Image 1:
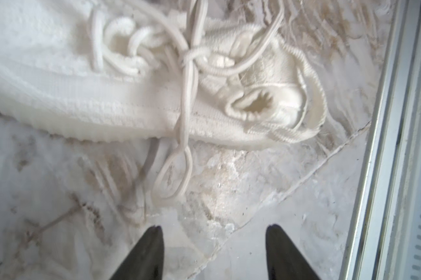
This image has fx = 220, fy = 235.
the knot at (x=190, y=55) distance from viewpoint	10.9 centimetres.
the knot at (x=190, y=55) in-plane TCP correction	Left 1.2 centimetres, up 6.2 centimetres.
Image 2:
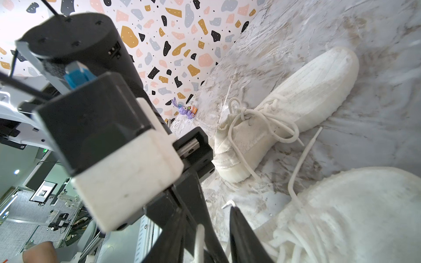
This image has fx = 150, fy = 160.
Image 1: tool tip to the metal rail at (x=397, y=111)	28.8 centimetres.
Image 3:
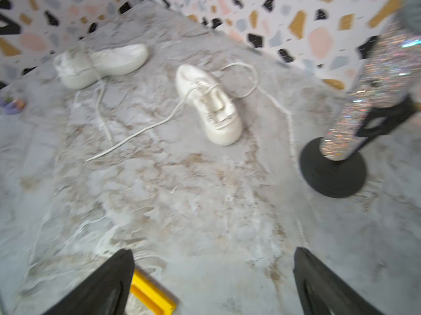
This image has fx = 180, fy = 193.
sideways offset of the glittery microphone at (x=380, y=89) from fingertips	Right 13.9 centimetres.
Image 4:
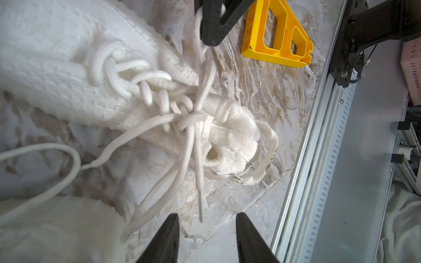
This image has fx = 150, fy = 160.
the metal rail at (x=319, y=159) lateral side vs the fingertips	Right.
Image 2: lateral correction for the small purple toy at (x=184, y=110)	Left 8.3 centimetres.
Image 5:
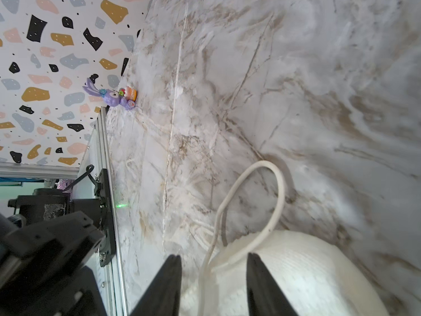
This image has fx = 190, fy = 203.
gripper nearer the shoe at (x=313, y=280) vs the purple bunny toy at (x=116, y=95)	The shoe.
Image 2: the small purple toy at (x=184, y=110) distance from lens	51.0 centimetres.
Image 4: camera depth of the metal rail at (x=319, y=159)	29.2 centimetres.
